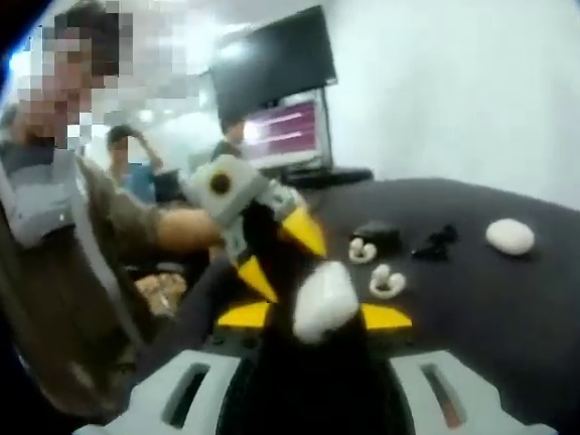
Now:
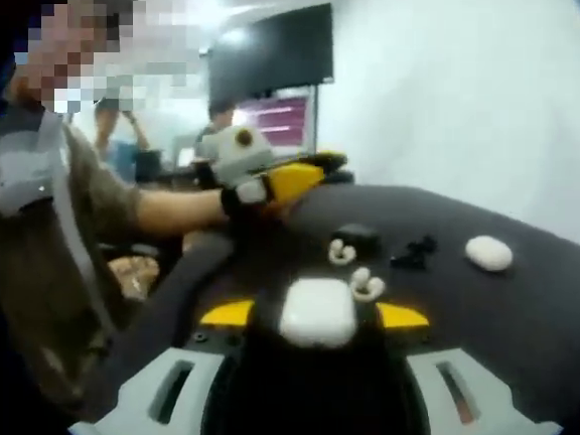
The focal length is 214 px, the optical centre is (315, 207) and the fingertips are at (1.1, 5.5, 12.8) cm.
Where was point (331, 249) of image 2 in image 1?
[351, 248]
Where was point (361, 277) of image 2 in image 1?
[382, 274]
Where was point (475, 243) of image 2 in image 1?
[496, 227]
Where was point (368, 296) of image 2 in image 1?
[389, 293]
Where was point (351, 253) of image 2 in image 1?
[372, 250]
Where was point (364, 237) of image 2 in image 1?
[383, 233]
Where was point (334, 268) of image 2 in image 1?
[354, 267]
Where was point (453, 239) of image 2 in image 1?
[474, 226]
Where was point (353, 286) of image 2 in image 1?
[374, 283]
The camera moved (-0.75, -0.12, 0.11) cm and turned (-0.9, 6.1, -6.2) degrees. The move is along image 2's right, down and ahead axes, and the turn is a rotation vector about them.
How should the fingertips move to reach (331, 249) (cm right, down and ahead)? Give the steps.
Same point in image 1: (351, 248)
Lens distortion: small
With the camera's turn undone = (351, 248) rotated by (0.9, -6.1, 6.2) degrees = (323, 246)
Parallax in x = 323 - 331 = -8 px, too small to triangulate
Depth: about 21.9 cm
Right of the camera = (x - centre x) * depth / focal length = (331 - 315) * 21.9 / 214 = 1.6 cm
Down from the camera = (y - centre y) * depth / focal length = (249 - 207) * 21.9 / 214 = 4.3 cm
Offset = (right, down, depth) - fingertips = (1.6, 4.3, 21.9) - (1.1, 5.5, 12.8) = (0.5, -1.2, 9.1) cm
Between the fingers? no
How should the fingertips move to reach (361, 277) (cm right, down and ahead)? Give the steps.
Same point in image 1: (382, 274)
Lens distortion: too large to triangulate
Depth: about 15.8 cm
Right of the camera: about 3.7 cm
Down from the camera: about 5.5 cm
Offset = (right, down, depth) - fingertips = (3.7, 5.5, 15.8) - (1.1, 5.5, 12.8) = (2.6, 0.0, 3.0) cm
Between the fingers? no
